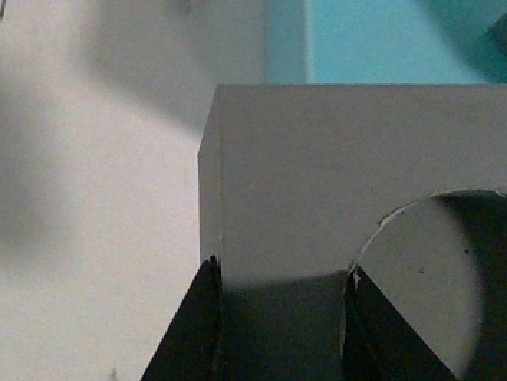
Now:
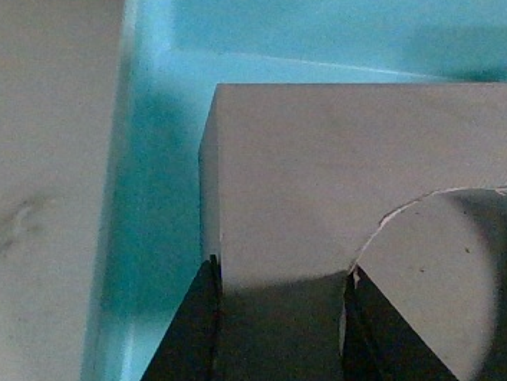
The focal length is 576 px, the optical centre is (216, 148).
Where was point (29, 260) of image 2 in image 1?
[198, 23]
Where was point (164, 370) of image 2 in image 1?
on the gripper
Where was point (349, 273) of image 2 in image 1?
on the gripper
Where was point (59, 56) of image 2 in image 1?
out of view
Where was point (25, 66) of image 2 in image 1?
out of view
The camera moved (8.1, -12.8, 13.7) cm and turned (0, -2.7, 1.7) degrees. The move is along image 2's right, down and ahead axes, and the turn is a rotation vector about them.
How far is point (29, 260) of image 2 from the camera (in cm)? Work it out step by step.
In image 1: (198, 23)
Lens distortion: small
Without the rotation = (198, 23) rotated by (0, 2.7, -1.7) degrees = (221, 23)
Shift in y = 23 - 260 = -237 px
Pixels from centre = 23 - 148 = -125 px
Depth = (focal length * move down - pixels from centre * move ahead) / shift = (576 * (-12.8) - (-125) * 13.7) / (-237) = (-7372.8 - (-1712.5)) / (-237) = -5660.3 / (-237) = 23.9 cm
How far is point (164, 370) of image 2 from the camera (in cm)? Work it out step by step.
In image 1: it moves with the camera, so can't triangulate
Depth by eye ~ 7.3 cm
